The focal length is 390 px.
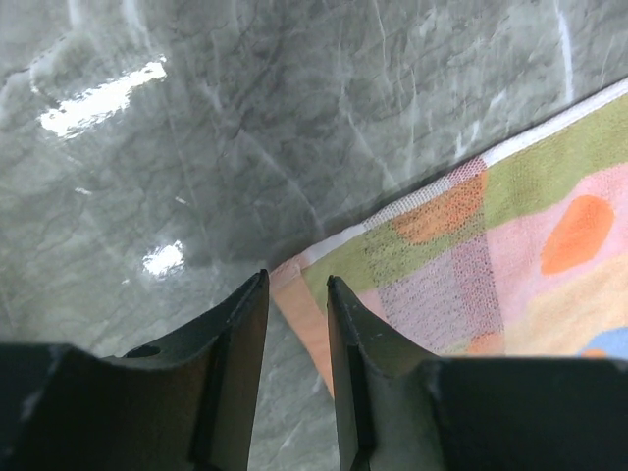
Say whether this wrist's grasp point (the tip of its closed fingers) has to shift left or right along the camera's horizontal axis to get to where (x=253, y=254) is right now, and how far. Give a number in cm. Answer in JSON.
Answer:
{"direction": "left", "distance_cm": 1.9}

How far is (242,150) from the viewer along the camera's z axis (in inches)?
5.55

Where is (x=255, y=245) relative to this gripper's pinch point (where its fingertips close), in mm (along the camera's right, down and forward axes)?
(-18, -14, 10)

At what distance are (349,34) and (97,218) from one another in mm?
111

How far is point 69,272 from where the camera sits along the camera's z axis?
14.5 centimetres

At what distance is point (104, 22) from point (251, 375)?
11.3cm

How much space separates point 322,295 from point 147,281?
0.07 meters

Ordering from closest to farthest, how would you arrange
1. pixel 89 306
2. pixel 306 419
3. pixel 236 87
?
pixel 236 87
pixel 89 306
pixel 306 419

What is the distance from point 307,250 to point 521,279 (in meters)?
0.12

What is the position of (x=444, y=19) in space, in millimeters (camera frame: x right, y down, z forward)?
(47, -79, 137)

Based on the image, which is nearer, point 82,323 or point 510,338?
point 82,323

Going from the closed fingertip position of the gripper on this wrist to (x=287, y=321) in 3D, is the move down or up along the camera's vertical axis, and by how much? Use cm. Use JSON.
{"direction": "down", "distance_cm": 2.1}

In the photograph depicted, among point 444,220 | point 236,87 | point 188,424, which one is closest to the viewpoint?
point 188,424

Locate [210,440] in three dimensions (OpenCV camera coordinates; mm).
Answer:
(-19, 37, 69)

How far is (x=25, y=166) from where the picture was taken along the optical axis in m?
0.13

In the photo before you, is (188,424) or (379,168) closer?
(188,424)

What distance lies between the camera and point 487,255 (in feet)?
0.63

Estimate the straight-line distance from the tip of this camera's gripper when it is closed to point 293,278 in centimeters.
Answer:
2.1

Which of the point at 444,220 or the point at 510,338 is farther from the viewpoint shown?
the point at 510,338

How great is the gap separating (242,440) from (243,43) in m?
0.12

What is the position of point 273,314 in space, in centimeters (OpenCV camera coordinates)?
(-1.8, 3.5, 17.7)

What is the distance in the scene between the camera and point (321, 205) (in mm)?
158

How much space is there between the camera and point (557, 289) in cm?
21.3

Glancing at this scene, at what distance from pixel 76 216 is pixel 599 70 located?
21.8 cm

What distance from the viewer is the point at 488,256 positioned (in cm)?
19.2

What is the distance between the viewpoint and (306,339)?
0.19 m

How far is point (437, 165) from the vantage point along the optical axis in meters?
0.16
